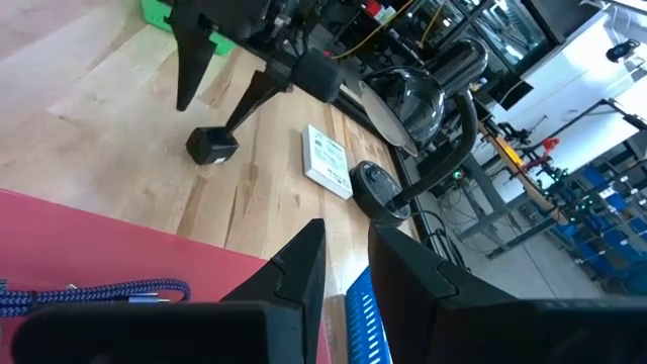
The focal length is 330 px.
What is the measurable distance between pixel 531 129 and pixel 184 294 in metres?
4.62

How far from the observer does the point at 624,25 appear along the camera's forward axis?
3.62 m

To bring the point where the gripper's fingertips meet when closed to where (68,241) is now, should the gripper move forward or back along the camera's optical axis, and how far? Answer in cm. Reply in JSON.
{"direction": "forward", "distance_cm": 7.1}

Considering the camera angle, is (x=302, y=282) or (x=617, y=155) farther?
(x=617, y=155)

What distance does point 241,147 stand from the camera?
0.41m

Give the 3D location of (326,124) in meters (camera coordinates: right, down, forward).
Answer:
(0.007, -0.103, 0.636)

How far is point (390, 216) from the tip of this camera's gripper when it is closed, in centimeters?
42.4

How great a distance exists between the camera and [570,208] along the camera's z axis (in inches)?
124.19

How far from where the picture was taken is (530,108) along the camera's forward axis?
13.040 ft

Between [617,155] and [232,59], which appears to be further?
[617,155]

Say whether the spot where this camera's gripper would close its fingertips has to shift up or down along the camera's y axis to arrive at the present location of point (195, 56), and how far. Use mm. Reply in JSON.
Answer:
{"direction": "up", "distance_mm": 126}

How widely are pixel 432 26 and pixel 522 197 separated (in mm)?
2113

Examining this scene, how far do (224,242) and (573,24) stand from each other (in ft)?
16.77

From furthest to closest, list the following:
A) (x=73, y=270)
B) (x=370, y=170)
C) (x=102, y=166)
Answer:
(x=370, y=170)
(x=102, y=166)
(x=73, y=270)

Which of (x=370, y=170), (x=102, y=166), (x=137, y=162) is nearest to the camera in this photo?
(x=102, y=166)

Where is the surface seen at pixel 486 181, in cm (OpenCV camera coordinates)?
(157.5, 2.8, 315.7)

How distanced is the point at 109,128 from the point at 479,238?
3.44m

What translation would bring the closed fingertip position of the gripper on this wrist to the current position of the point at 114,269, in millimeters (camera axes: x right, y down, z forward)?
(-145, 40, 103)

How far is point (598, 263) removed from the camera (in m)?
3.75

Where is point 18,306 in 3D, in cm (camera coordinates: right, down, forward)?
(-16.4, 6.9, 17.7)

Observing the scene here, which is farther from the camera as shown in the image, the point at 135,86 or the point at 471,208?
the point at 471,208

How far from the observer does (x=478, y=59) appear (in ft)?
1.34

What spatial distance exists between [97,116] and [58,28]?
0.12 m

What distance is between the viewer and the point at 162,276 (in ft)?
0.75

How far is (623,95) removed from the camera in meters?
3.71

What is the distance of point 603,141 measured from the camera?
356.2 cm

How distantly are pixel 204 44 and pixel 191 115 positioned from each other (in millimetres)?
116
